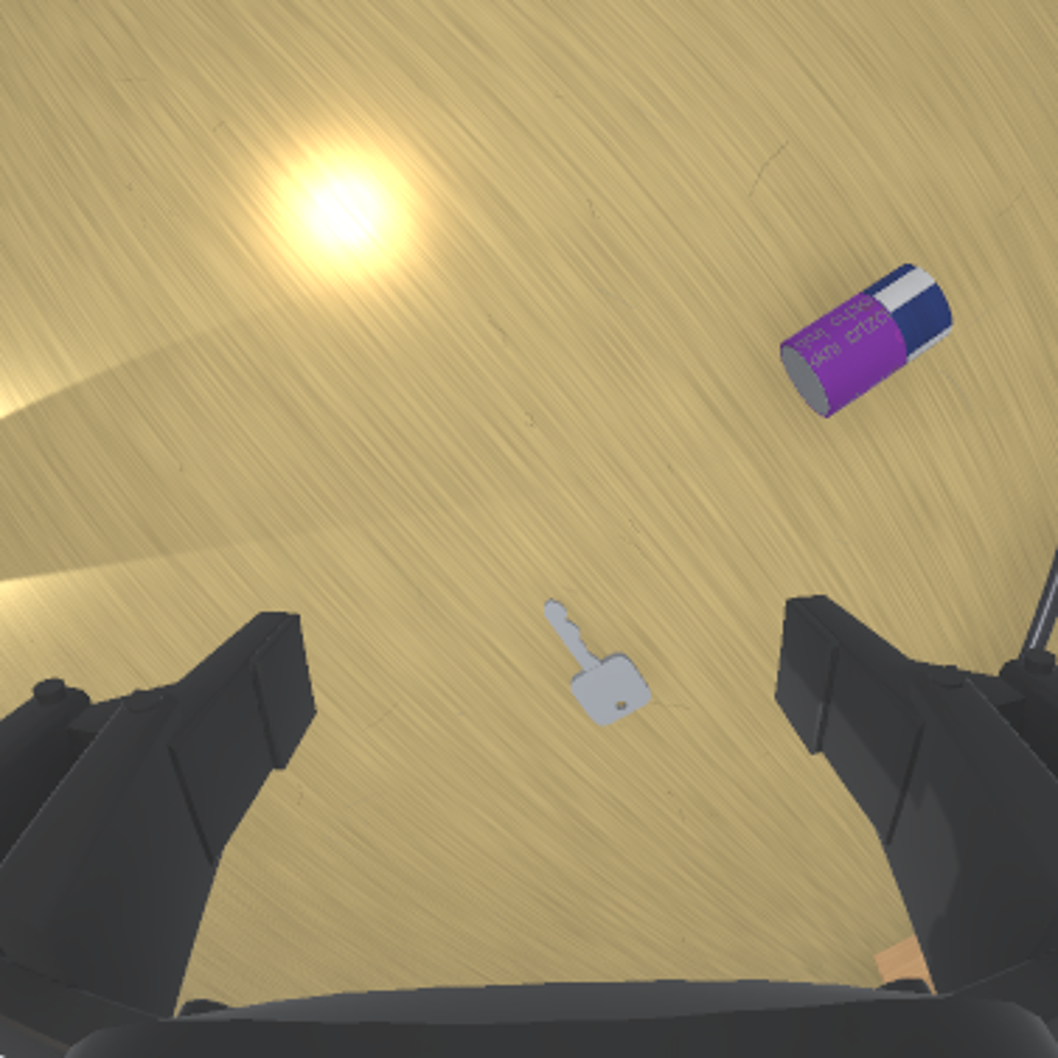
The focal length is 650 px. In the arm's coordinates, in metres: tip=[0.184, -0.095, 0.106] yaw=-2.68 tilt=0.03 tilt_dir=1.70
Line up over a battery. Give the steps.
Battery: at (865, 338)
Where the gripper would land: (542, 495)
Offset right in the picture ≈ 0.092 m
Offset up in the picture ≈ 0.048 m
Picture right, in the arm's axes = (cos(yaw), sin(yaw)) = (cos(-2.68), sin(-2.68)) = (-0.895, -0.445)
Picture up, in the arm's axes = (-sin(yaw), cos(yaw)) = (0.445, -0.895)
Move = offset right · picture right + offset up · picture up = 0.092 · (-0.895, -0.445) + 0.048 · (0.445, -0.895) = (-0.061, -0.084) m
New position = tip + move = (0.184, -0.095) + (-0.061, -0.084) = (0.123, -0.179) m
Distance to move = √((-0.061)² + (-0.084)²) = 0.104 m
Lined up before moving (within 0.02 m)? 0.104 ≥ 0.02, so no
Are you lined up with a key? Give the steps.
Key: at (599, 674)
Where the gripper would land: (542, 495)
Offset right in the picture ≈ 0.017 m
Offset up in the picture ≈ -0.062 m
Picture right, in the arm's axes = (cos(yaw), sin(yaw)) = (cos(-2.68), sin(-2.68)) = (-0.895, -0.445)
Picture up, in the arm's axes = (-sin(yaw), cos(yaw)) = (0.445, -0.895)
Move = offset right · picture right + offset up · picture up = 0.017 · (-0.895, -0.445) + (-0.062) · (0.445, -0.895) = (-0.043, 0.048) m
New position = tip + move = (0.184, -0.095) + (-0.043, 0.048) = (0.141, -0.047) m
Distance to move = √((-0.043)² + 0.048²) = 0.064 m
Lined up (within 0.02 m)? 0.064 ≥ 0.02, so no
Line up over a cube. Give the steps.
Cube: at (905, 961)
Where the gripper would land: (542, 495)
Offset right in the picture ≈ 0.189 m
Offset up in the picture ≈ -0.265 m
Picture right, in the arm's axes = (cos(yaw), sin(yaw)) = (cos(-2.68), sin(-2.68)) = (-0.895, -0.445)
Picture up, in the arm's axes = (-sin(yaw), cos(yaw)) = (0.445, -0.895)
Move = offset right · picture right + offset up · picture up = 0.189 · (-0.895, -0.445) + (-0.265) · (0.445, -0.895) = (-0.287, 0.153) m
New position = tip + move = (0.184, -0.095) + (-0.287, 0.153) = (-0.103, 0.058) m
Distance to move = √((-0.287)² + 0.153²) = 0.325 m
Lined up before moving (within 0.02 m)? 0.325 ≥ 0.02, so no
